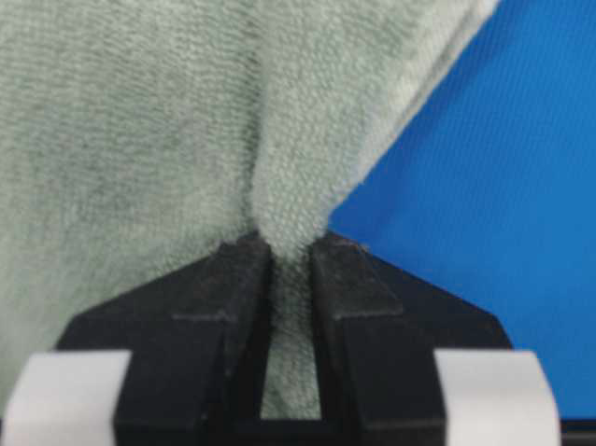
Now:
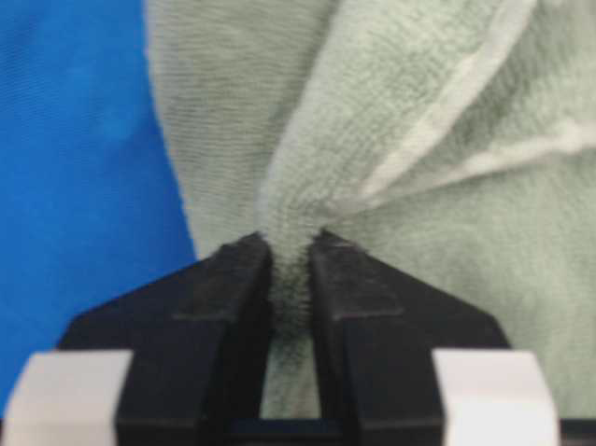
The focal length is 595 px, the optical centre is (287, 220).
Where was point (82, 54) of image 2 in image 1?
out of view
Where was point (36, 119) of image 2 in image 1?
out of view
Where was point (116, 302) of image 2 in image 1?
on the gripper
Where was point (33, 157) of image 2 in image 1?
out of view
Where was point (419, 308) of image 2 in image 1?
on the gripper
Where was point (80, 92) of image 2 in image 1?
out of view
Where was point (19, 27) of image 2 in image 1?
out of view
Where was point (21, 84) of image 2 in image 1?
out of view
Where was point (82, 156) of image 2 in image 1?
out of view
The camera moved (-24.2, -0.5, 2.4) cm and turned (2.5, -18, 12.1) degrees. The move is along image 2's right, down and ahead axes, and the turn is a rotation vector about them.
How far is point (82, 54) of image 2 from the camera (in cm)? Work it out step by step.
In image 1: out of view, so can't triangulate
Depth ≈ 23.2 cm
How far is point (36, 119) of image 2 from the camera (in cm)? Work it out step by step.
In image 1: out of view, so can't triangulate
Depth ≈ 25.0 cm
